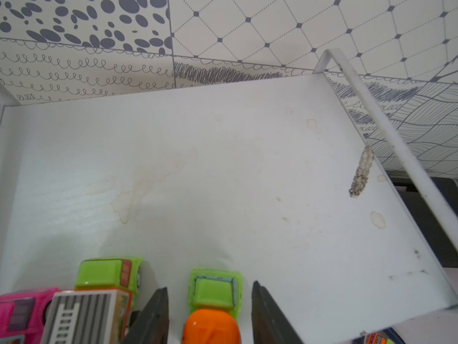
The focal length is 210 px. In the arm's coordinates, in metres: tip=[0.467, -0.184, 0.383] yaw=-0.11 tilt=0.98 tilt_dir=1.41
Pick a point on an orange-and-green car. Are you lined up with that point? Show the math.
Orange-and-green car: pixel (212, 335)
Where the gripper would land if lowered vertically: (210, 300)
Offset right in the image ≈ -0.001 m
Offset up in the image ≈ -0.012 m
Image right, in the arm's axes = (cos(yaw), sin(yaw)) = (cos(-0.11), sin(-0.11)) = (0.994, -0.110)
Image up, in the arm's axes = (-sin(yaw), cos(yaw)) = (0.110, 0.994)
Move = offset right × image right + offset up × image up = -0.001 × (0.994, -0.110) + (-0.012) × (0.110, 0.994) = (-0.002, -0.012) m
Target = tip + move = (0.467, -0.184) + (-0.002, -0.012) = (0.465, -0.196) m
Distance to move = √((-0.002)² + (-0.012)²) = 0.012 m
Lined up (within 0.02 m)? 0.012 < 0.02, so yes
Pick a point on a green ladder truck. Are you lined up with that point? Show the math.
Green ladder truck: pixel (107, 274)
Where the gripper would land if lowered vertically: (210, 300)
Offset right in the image ≈ -0.049 m
Offset up in the image ≈ 0.010 m
Image right, in the arm's axes = (cos(yaw), sin(yaw)) = (cos(-0.11), sin(-0.11)) = (0.994, -0.110)
Image up, in the arm's axes = (-sin(yaw), cos(yaw)) = (0.110, 0.994)
Move = offset right × image right + offset up × image up = -0.049 × (0.994, -0.110) + 0.010 × (0.110, 0.994) = (-0.048, 0.015) m
Target = tip + move = (0.467, -0.184) + (-0.048, 0.015) = (0.419, -0.169) m
Distance to move = √((-0.048)² + 0.015²) = 0.050 m
Lined up (within 0.02 m)? 0.050 ≥ 0.02, so no
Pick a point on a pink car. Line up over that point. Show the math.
Pink car: pixel (3, 313)
Where the gripper would land if lowered vertically: (210, 300)
Offset right in the image ≈ -0.090 m
Offset up in the image ≈ -0.006 m
Image right, in the arm's axes = (cos(yaw), sin(yaw)) = (cos(-0.11), sin(-0.11)) = (0.994, -0.110)
Image up, in the arm's axes = (-sin(yaw), cos(yaw)) = (0.110, 0.994)
Move = offset right × image right + offset up × image up = -0.090 × (0.994, -0.110) + (-0.006) × (0.110, 0.994) = (-0.090, 0.004) m
Target = tip + move = (0.467, -0.184) + (-0.090, 0.004) = (0.377, -0.180) m
Distance to move = √((-0.090)² + 0.004²) = 0.090 m
Lined up before moving (within 0.02 m)? 0.090 ≥ 0.02, so no
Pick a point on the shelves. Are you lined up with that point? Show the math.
Shelves: pixel (207, 161)
Where the gripper would land if lowered vertically: (210, 300)
Offset right in the image ≈ -0.001 m
Offset up in the image ≈ 0.088 m
Image right, in the arm's axes = (cos(yaw), sin(yaw)) = (cos(-0.11), sin(-0.11)) = (0.994, -0.110)
Image up, in the arm's axes = (-sin(yaw), cos(yaw)) = (0.110, 0.994)
Move = offset right × image right + offset up × image up = -0.001 × (0.994, -0.110) + 0.088 × (0.110, 0.994) = (0.009, 0.088) m
Target = tip + move = (0.467, -0.184) + (0.009, 0.088) = (0.476, -0.096) m
Distance to move = √(0.009² + 0.088²) = 0.088 m
Lined up (within 0.02 m)? 0.088 ≥ 0.02, so no
